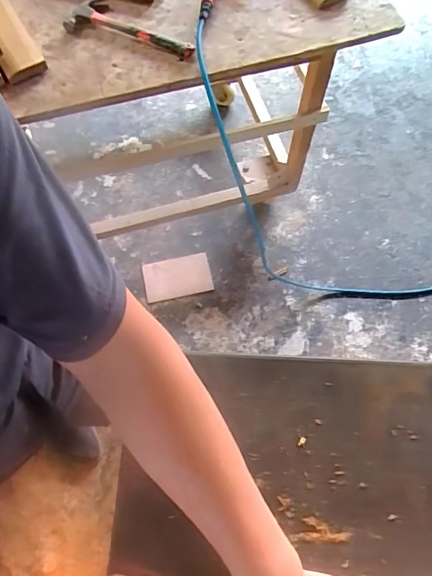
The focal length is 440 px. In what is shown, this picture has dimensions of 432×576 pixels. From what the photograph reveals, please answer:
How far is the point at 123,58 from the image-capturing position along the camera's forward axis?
88.2cm

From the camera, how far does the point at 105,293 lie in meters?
0.32

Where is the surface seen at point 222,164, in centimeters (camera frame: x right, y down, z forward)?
(2.4, -49.2, 173.4)

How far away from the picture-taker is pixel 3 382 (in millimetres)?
427

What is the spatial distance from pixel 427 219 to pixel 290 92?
0.81 meters

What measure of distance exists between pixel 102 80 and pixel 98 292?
2.294 feet

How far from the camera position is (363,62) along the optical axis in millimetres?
1992

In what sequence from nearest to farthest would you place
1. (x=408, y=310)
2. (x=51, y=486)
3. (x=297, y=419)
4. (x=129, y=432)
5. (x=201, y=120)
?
(x=129, y=432), (x=297, y=419), (x=51, y=486), (x=408, y=310), (x=201, y=120)

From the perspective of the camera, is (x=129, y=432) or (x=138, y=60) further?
(x=138, y=60)

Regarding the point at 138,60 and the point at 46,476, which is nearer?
the point at 138,60

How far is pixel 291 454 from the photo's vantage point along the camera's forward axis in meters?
0.47

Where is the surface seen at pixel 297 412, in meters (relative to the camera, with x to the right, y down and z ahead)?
(0.088, 0.134, 0.483)

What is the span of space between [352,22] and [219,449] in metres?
0.92

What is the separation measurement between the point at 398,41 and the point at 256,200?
1185 mm

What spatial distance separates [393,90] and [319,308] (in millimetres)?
1075

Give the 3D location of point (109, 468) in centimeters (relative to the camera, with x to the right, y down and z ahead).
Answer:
(-31.2, 52.7, 131.2)

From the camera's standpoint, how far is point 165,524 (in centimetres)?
44.3

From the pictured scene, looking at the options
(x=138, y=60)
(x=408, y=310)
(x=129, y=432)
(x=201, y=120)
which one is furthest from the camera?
(x=201, y=120)

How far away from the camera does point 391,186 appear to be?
1698 mm

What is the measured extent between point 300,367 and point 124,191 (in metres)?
1.42

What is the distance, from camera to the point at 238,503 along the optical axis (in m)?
0.36

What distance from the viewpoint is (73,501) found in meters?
1.28

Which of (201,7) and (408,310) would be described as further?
(408,310)
